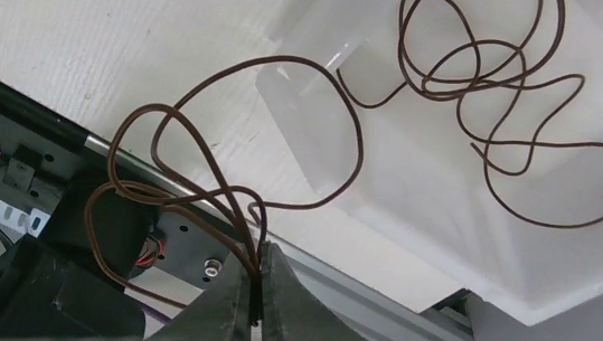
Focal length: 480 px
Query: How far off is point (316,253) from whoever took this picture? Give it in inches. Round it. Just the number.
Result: 15
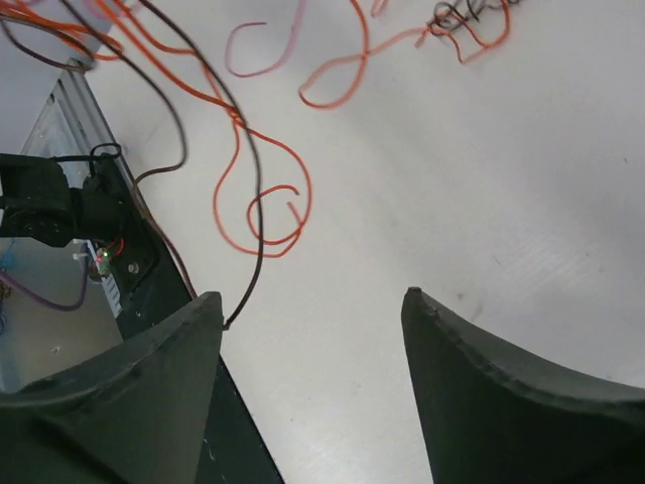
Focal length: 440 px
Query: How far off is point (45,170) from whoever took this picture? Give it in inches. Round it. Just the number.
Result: 19
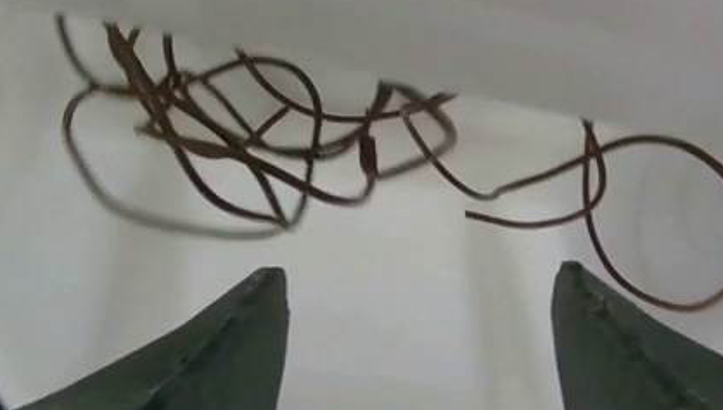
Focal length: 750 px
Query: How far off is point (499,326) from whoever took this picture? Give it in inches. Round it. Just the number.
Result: 8
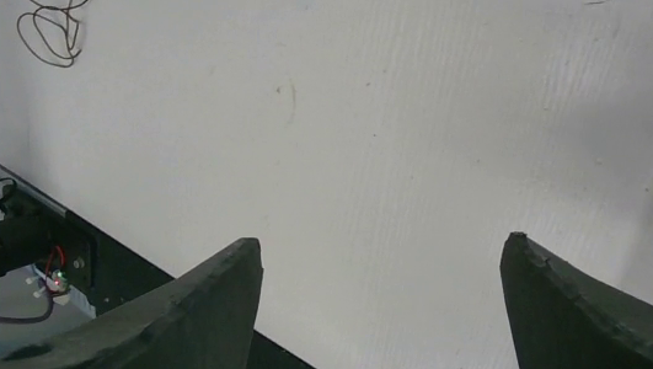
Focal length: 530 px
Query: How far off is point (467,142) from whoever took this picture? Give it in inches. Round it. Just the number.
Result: 14
